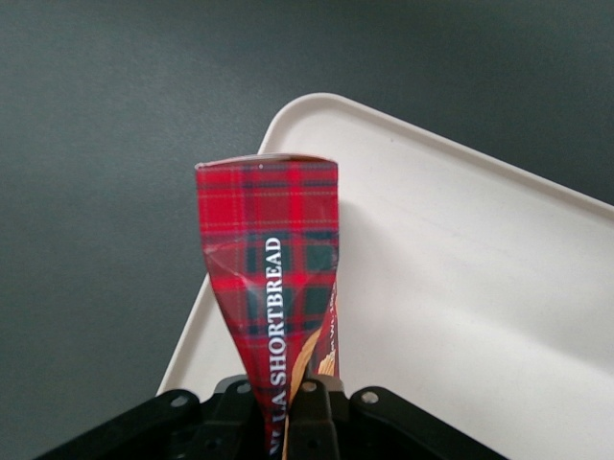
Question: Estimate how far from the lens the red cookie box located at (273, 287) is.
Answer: roughly 0.104 meters

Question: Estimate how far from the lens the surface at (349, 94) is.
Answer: roughly 0.237 meters

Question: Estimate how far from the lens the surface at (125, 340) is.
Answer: roughly 0.237 meters

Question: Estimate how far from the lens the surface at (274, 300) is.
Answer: roughly 0.104 meters

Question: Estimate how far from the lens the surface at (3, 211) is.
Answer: roughly 0.242 meters

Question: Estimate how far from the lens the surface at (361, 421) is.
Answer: roughly 0.103 meters

